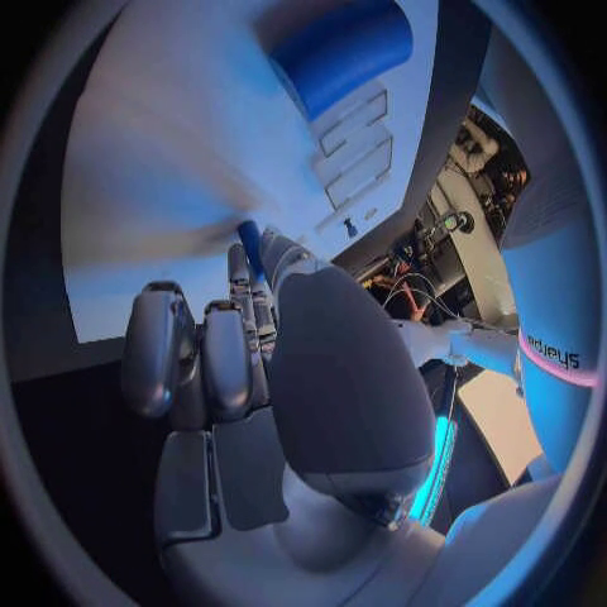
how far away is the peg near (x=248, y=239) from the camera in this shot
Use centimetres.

12.2 cm

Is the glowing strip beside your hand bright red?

No, the glowing strip is cyan.

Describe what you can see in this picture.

A grey robotic hand reaches over a white tabletop with blue objects on it, with a robot body lit in blue and pink at the right and cluttered equipment in the background.

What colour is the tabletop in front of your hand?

The tabletop is white, with a bluish tint from the lighting.

